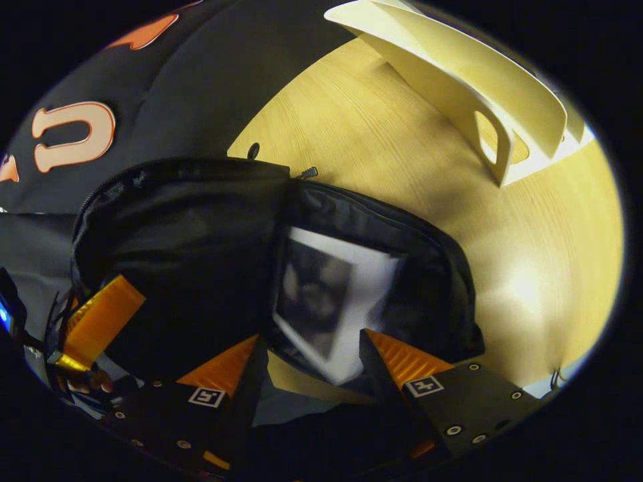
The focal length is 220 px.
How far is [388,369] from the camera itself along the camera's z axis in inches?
3.50

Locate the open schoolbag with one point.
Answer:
(193,247)

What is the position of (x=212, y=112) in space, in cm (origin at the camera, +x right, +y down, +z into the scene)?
(-25.8, -36.8, 39.0)

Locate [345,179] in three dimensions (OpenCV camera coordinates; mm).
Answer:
(37, -103, 301)

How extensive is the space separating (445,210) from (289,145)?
32.2cm

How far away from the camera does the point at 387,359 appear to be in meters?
0.100

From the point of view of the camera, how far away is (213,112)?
0.390 metres

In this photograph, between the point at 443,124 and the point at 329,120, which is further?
the point at 329,120

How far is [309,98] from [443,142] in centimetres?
29.9

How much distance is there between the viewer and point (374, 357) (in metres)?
0.111

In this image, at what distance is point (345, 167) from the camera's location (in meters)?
0.301

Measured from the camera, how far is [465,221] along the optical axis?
0.190 meters

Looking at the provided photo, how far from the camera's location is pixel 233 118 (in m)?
0.449

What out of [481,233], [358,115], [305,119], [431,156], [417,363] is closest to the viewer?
[417,363]

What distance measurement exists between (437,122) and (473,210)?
132mm

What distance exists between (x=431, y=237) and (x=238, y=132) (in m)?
0.595

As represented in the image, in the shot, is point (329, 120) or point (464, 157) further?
point (329, 120)

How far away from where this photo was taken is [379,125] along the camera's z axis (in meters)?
0.256
